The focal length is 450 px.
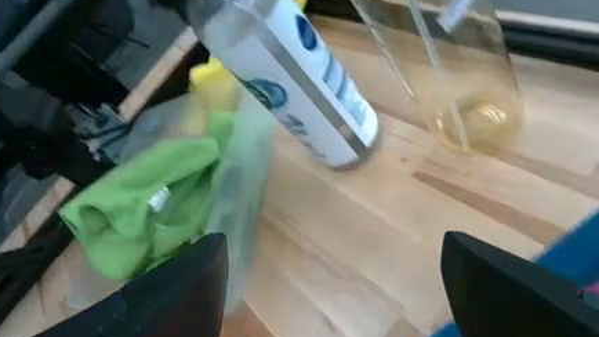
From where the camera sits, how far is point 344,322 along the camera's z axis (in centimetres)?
35.2

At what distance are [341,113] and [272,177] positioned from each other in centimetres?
13.3

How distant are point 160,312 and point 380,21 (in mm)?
247

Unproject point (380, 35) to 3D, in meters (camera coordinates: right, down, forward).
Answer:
(0.052, -0.085, 0.290)

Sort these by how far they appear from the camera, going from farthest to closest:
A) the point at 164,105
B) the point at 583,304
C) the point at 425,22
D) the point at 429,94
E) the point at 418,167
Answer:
the point at 164,105, the point at 418,167, the point at 429,94, the point at 425,22, the point at 583,304

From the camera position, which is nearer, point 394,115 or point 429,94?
point 429,94

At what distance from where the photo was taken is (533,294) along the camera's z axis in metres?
0.072

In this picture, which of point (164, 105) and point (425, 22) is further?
point (164, 105)

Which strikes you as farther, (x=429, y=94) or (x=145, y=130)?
(x=145, y=130)

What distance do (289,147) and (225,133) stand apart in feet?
0.245

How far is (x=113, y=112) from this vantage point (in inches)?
30.55

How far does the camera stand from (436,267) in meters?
0.336

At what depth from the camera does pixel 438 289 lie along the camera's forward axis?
1.070ft

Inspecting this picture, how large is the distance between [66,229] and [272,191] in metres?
0.369

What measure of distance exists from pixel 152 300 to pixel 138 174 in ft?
1.310

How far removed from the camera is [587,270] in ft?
0.810

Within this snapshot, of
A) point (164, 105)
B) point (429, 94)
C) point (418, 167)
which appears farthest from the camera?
point (164, 105)

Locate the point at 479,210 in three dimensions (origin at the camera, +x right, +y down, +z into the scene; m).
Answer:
(0.137, 0.032, 0.340)

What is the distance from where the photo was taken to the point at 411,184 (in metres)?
0.387

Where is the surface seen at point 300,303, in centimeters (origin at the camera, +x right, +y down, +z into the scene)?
(0.1, 11.6, 38.4)

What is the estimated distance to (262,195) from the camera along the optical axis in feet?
1.564

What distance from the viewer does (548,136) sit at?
34.2cm
